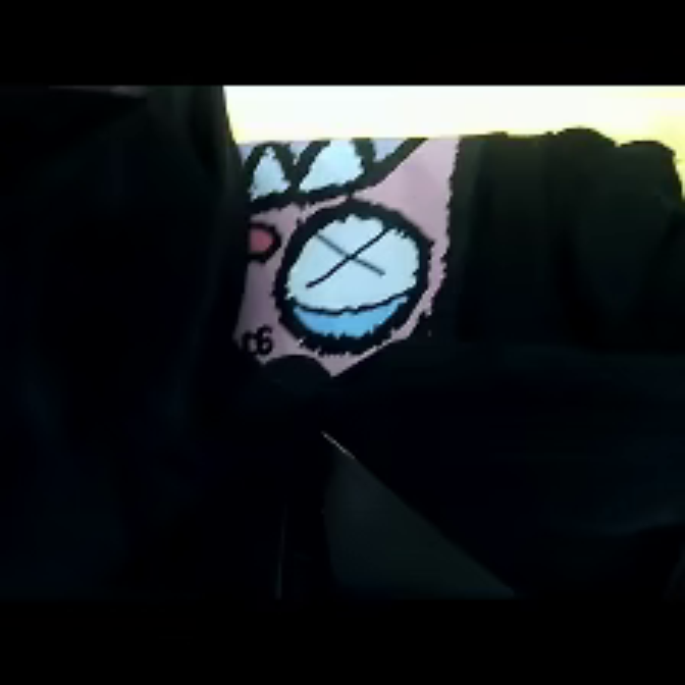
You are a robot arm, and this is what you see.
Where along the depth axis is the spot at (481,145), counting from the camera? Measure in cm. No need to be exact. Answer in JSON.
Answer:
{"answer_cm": 29}
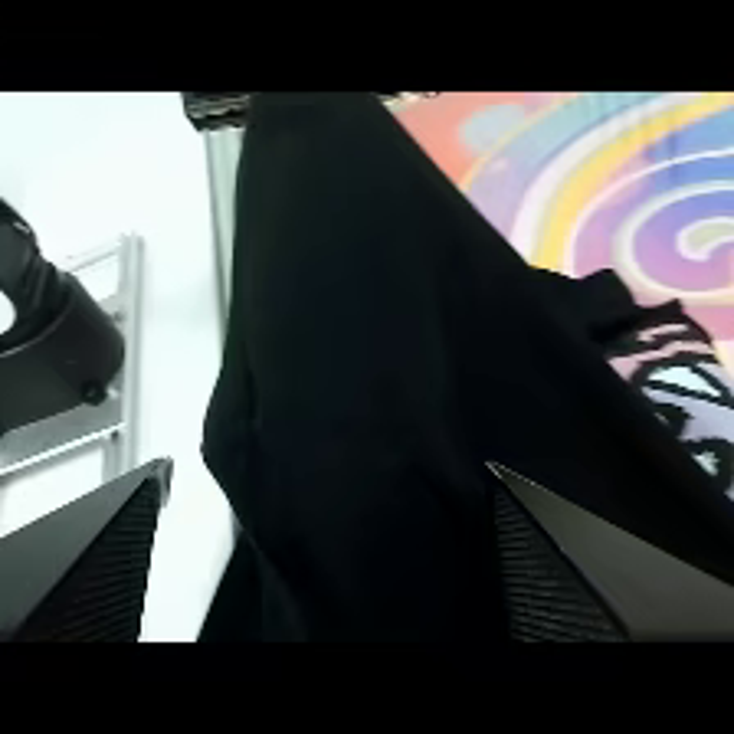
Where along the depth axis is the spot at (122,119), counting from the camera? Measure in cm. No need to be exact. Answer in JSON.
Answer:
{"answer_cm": 110}
